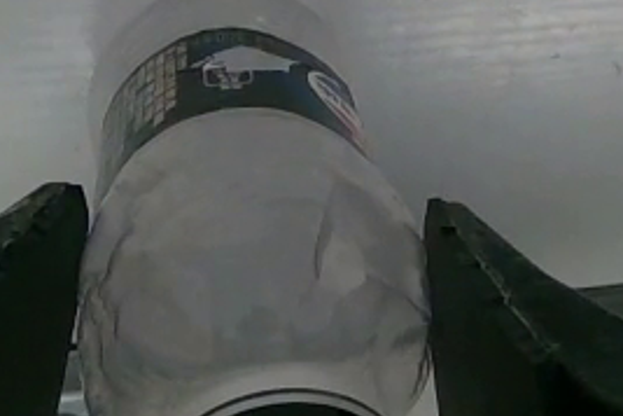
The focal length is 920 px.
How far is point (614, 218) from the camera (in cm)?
28.2
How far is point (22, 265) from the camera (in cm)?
11.3
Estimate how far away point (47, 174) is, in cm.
24.3
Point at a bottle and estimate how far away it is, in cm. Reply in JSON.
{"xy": [255, 312], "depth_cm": 11.3}
